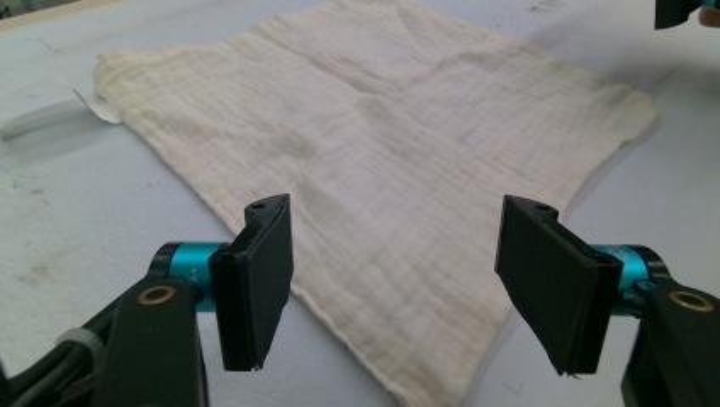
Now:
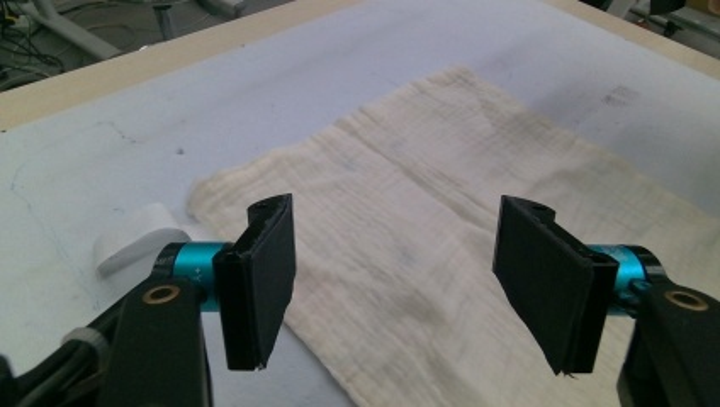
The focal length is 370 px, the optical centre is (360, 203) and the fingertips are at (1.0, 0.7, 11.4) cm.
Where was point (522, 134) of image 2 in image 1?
[435, 32]
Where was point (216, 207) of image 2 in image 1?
[115, 80]
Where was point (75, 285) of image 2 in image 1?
out of view
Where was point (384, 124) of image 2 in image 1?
[297, 29]
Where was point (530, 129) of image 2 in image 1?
[444, 28]
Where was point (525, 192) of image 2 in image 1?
[427, 71]
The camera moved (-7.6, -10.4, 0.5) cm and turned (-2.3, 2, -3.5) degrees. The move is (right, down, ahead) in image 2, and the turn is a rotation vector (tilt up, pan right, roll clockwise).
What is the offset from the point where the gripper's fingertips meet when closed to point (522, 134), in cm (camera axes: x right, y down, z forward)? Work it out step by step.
Same point in image 1: (435, 32)
Lens distortion: small
Without the rotation = (435, 32) rotated by (2.3, -2, 3.5) degrees = (434, 20)
Parallax in y = 20 - 134 = -114 px
Pixels from centre = 20 - 203 = -183 px
Depth = (focal length · move down - pixels from centre · move ahead) / parallax = (370 · (-10.4) - (-183) · 0.5) / (-114) = (-3848 - (-91.5)) / (-114) = -3756.5 / (-114) = 33.0 cm
Right of the camera = (x - centre x) · depth / focal length = (522 - 360) · 33.0 / 370 = 14.4 cm
Down from the camera = (y - centre y) · depth / focal length = (134 - 203) · 33.0 / 370 = -6.2 cm
From the fingertips = (right, down, depth) - fingertips = (14.4, -6.2, 33.0) - (1.0, 0.7, 11.4) = (13.4, -6.9, 21.6) cm
Between the fingers? no
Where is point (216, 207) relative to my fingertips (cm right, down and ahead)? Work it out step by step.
Same point in image 1: (115, 80)
Lens distortion: small
Without the rotation = (115, 80) rotated by (2.3, -2, 3.5) degrees = (101, 44)
Parallax in y = 44 - 207 = -163 px
Pixels from centre = 44 - 203 = -159 px
Depth = (focal length · move down - pixels from centre · move ahead) / parallax = (370 · (-10.4) - (-159) · 0.5) / (-163) = (-3848 - (-79.5)) / (-163) = -3768.5 / (-163) = 23.1 cm
Right of the camera = (x - centre x) · depth / focal length = (216 - 360) · 23.1 / 370 = -9.0 cm
Down from the camera = (y - centre y) · depth / focal length = (207 - 203) · 23.1 / 370 = 0.2 cm
From the fingertips = (right, down, depth) - fingertips = (-9.0, 0.2, 23.1) - (1.0, 0.7, 11.4) = (-10.0, -0.5, 11.7) cm
Between the fingers? no
